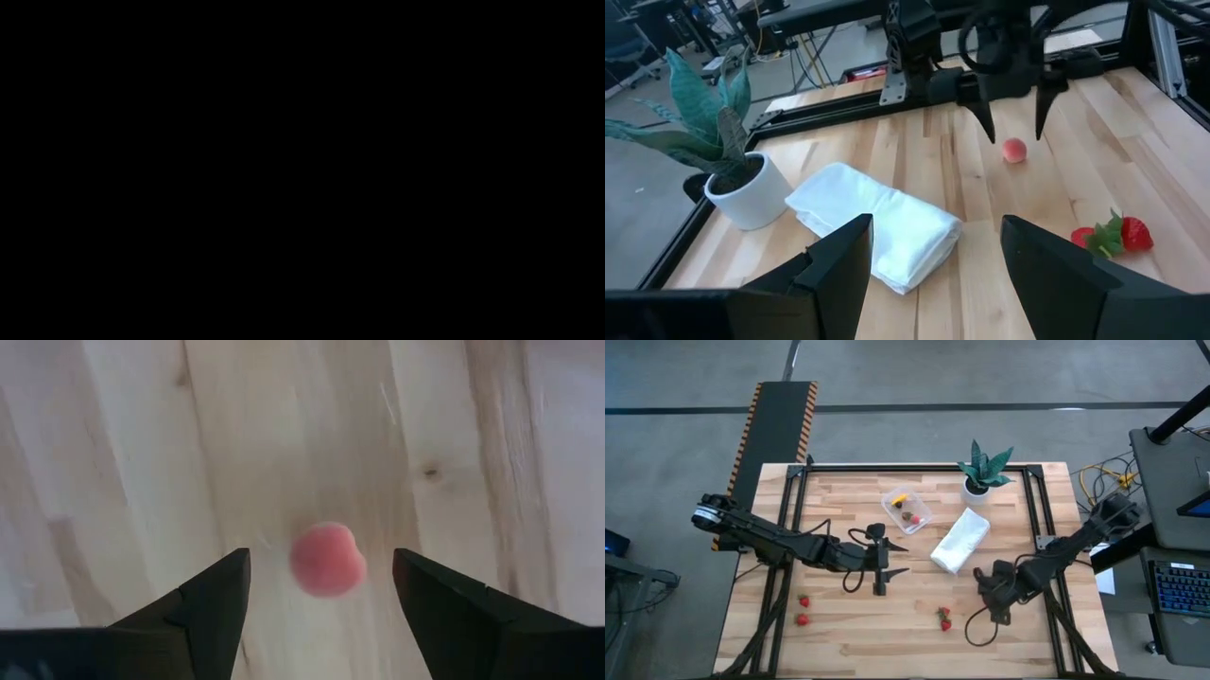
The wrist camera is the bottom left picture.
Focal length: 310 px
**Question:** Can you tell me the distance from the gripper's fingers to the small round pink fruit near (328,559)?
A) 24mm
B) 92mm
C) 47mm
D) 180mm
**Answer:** A)

